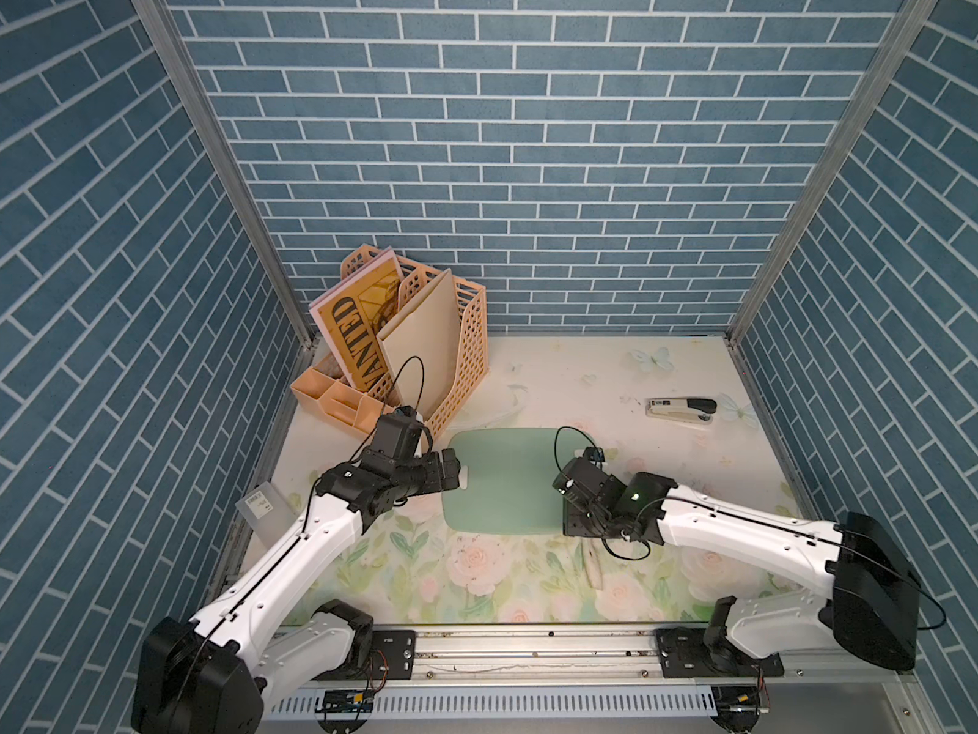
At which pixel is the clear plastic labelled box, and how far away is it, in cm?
(257, 509), 88.6 cm
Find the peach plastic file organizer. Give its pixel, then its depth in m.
(364, 254), 1.048 m
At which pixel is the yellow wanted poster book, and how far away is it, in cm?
(350, 314), 92.4 cm
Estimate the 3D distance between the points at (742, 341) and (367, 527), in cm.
112.2
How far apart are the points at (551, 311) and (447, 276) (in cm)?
37.6
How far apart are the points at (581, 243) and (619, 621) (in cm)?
78.2
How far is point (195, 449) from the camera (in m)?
0.819
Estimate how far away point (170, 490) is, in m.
0.757
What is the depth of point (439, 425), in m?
1.006
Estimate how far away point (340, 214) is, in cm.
99.1
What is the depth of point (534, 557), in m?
0.860
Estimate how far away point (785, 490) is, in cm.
95.8
